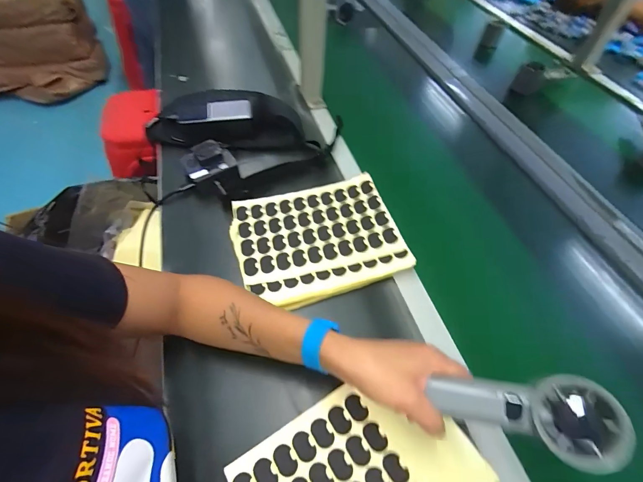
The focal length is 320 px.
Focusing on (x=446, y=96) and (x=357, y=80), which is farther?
(x=357, y=80)

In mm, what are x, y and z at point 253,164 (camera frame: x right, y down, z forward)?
(-123, -140, 590)

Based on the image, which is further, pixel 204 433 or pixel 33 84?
pixel 33 84

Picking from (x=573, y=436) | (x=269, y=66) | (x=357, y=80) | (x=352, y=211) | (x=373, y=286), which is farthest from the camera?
(x=357, y=80)

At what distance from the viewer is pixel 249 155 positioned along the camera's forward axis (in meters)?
0.601

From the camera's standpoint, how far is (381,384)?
0.272m

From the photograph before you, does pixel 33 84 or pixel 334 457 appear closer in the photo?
pixel 334 457

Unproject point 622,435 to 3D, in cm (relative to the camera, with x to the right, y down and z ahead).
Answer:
(20.6, 13.3, 22.3)

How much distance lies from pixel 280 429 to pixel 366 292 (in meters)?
0.188

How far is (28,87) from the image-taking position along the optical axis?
6.266 ft

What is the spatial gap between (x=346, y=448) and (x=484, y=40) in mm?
1087

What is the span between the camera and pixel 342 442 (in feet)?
1.099

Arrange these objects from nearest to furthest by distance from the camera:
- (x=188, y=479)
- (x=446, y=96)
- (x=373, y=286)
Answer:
(x=188, y=479) < (x=373, y=286) < (x=446, y=96)

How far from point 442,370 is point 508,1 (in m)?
1.406

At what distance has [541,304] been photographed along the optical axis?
59.6 centimetres

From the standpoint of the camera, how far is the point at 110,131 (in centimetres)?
130.1

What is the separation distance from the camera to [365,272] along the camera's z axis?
43.6 cm

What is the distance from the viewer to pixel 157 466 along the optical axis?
234mm

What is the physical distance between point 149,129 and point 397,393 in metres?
0.611

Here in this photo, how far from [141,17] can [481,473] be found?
1.618m

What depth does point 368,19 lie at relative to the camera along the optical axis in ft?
3.258

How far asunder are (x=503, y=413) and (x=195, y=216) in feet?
1.630

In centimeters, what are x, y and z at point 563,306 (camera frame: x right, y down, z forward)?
(42.6, 11.6, 57.3)
